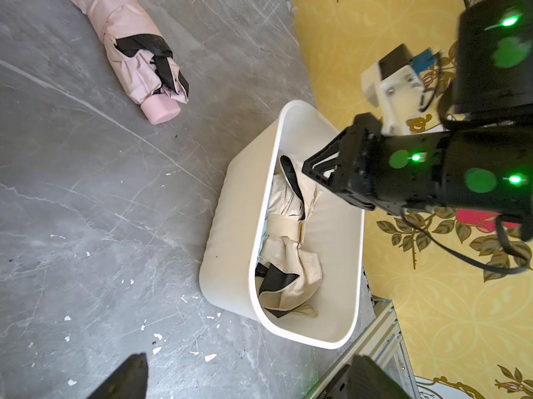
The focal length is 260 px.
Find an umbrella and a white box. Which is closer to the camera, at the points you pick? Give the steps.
Umbrella: pixel (139, 52), depth ≈ 28.5 cm
White box: pixel (300, 132), depth ≈ 34.5 cm
Comparison: 28.5 < 34.5
Answer: umbrella
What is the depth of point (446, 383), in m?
0.570
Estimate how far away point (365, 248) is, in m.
0.631
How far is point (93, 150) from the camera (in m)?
0.289
